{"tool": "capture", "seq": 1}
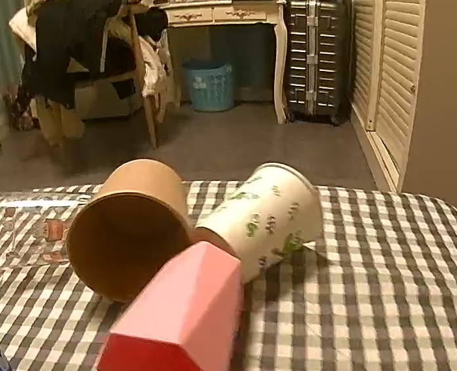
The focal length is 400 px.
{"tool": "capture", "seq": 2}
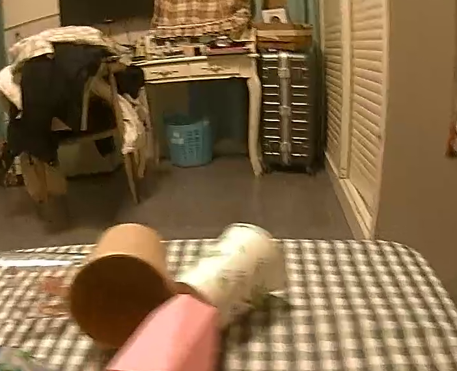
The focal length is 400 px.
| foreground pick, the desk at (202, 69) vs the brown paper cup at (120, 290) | brown paper cup |
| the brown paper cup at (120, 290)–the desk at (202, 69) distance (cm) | 197 |
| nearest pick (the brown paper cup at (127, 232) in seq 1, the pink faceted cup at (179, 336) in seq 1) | pink faceted cup |
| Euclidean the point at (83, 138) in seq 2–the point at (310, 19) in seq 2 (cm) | 158 |
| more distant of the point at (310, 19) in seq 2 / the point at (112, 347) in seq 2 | point at (310, 19) in seq 2 |
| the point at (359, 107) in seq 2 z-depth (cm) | 163 |
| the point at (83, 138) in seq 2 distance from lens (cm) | 178 |
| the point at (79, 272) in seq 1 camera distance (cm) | 26 |
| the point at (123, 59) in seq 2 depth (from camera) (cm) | 185 |
